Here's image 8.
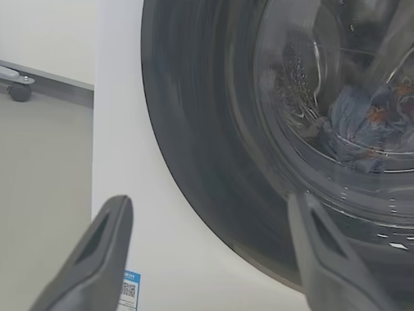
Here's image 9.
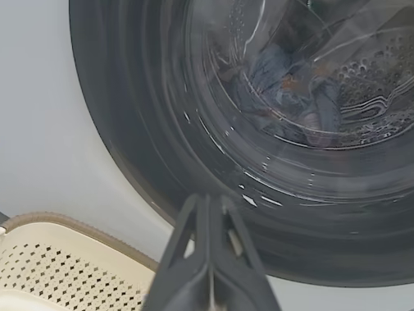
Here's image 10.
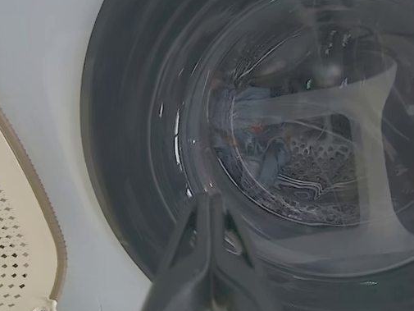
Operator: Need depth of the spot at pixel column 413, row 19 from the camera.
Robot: Depth: 28.8 cm.
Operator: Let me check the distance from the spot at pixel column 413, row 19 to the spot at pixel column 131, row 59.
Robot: I get 22.3 cm.
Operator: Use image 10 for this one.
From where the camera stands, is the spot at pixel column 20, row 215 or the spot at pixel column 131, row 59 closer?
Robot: The spot at pixel column 131, row 59 sits closer.
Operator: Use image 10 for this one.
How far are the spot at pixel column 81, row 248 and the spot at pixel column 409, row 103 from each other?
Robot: Roughly 37.2 cm in a straight line.
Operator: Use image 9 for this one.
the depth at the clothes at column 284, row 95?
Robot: 34.9 cm or so.
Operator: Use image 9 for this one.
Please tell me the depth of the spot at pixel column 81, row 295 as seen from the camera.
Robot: Around 47.3 cm.
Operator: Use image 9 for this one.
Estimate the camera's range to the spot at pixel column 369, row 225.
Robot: It's roughly 38.8 cm from the lens.
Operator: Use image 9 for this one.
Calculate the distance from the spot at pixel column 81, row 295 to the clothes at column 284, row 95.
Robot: Best guess: 32.9 cm.
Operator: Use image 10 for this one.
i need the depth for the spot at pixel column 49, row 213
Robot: 43.1 cm or so.
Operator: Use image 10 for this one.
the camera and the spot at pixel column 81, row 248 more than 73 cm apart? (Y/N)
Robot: N
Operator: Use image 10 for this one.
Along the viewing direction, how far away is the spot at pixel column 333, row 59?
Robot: Roughly 32.2 cm.
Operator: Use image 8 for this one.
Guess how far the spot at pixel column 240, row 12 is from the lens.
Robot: Close to 29.4 cm.
